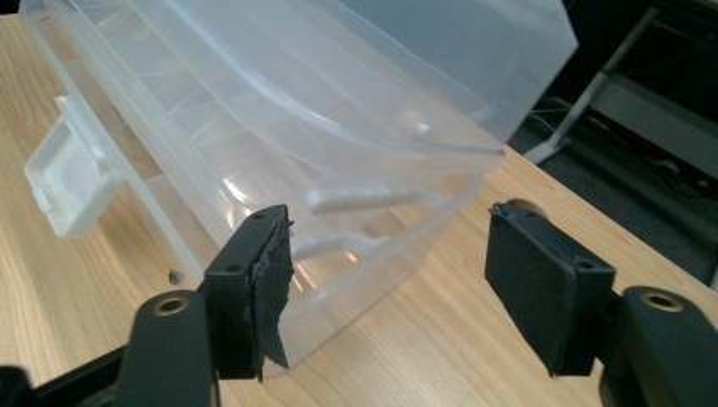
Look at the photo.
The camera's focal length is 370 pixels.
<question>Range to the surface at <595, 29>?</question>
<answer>About 5.2 feet.</answer>
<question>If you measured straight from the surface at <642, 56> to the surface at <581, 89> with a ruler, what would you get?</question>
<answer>About 1.1 feet.</answer>
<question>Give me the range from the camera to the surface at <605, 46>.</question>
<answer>About 5.2 feet.</answer>
